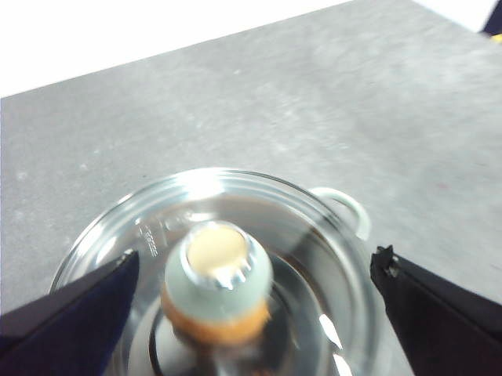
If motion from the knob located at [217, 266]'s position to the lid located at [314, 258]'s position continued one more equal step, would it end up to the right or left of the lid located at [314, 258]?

right

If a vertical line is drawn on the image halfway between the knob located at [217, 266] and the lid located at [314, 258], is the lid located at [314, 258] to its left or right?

right

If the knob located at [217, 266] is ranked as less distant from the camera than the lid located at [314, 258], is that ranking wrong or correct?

correct

